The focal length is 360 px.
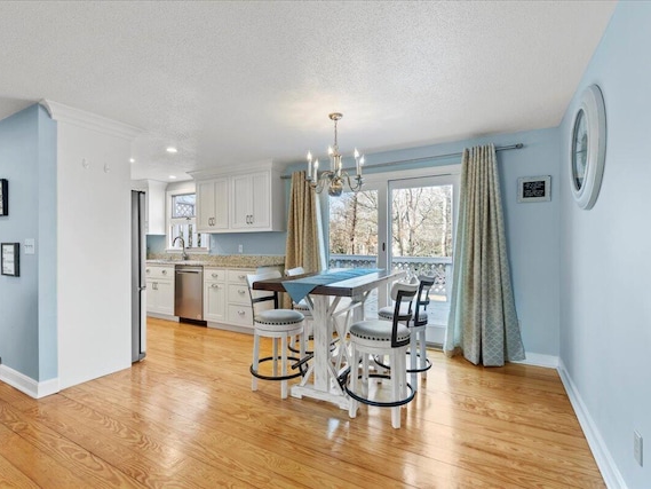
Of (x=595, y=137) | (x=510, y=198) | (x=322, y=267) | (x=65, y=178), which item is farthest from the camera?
(x=322, y=267)

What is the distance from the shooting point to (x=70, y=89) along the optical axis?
8.50ft

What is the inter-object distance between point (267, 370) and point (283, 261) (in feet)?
6.78

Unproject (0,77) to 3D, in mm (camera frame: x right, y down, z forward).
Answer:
(-2204, -1132, 2396)

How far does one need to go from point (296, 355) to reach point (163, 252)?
13.4 feet

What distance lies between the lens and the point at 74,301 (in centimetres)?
306

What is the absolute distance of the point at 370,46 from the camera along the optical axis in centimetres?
209

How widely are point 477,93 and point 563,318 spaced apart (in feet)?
7.20

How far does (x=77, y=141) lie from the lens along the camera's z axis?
3055 millimetres

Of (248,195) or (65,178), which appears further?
(248,195)

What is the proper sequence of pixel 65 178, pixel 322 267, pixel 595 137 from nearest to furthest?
1. pixel 595 137
2. pixel 65 178
3. pixel 322 267

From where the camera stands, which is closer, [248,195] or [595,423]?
[595,423]

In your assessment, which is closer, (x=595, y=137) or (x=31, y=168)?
(x=595, y=137)

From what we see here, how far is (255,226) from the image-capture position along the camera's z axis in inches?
205

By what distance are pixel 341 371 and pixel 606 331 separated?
5.88ft

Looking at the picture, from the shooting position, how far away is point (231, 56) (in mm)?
2181

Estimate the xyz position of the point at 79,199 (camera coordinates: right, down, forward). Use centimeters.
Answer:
(-213, -39, 308)

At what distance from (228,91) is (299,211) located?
243cm

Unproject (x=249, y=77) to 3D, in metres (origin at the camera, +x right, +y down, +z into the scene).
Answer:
(-0.51, -1.13, 2.45)

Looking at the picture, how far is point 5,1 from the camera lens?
1661mm

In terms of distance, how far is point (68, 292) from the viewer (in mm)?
3003

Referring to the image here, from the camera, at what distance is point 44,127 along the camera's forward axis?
2.84 metres

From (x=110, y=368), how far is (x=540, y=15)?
163 inches
